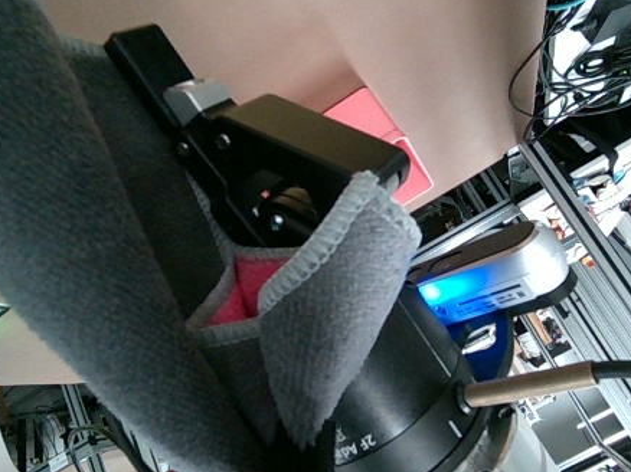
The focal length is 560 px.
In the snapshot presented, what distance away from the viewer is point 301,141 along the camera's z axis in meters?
0.178

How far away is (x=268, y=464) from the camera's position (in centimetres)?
13.5

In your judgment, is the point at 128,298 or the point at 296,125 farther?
the point at 296,125

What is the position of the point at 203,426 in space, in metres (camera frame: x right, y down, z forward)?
(-0.031, 0.053, 0.156)

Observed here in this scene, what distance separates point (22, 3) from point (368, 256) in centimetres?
10.4

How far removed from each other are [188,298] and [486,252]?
0.121m

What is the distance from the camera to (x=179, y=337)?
0.156 meters

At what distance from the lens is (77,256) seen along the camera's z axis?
14.3cm

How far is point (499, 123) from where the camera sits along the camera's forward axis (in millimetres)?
1158

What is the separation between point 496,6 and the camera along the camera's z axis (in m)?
0.781

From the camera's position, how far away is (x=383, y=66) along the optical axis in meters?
0.785

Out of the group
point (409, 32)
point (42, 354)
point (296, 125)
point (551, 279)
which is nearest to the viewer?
point (296, 125)

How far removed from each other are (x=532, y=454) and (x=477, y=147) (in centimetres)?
108.7

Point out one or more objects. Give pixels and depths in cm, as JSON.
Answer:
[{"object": "cloth", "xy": [5, 179], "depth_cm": 13.5}]

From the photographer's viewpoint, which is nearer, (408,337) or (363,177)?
(363,177)

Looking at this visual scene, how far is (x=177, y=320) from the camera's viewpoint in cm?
15.9

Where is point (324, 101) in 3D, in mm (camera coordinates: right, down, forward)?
(14, -191, 793)

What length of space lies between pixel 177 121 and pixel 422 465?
0.149 m
